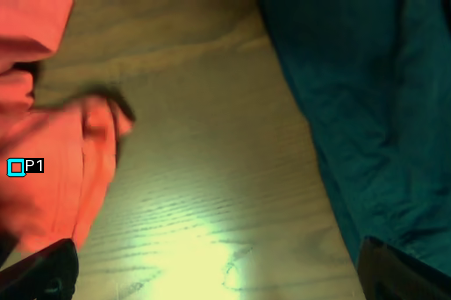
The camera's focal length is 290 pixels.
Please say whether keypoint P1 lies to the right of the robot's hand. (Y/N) N
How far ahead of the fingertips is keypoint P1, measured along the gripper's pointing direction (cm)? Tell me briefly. Approximately 15.6 centimetres.
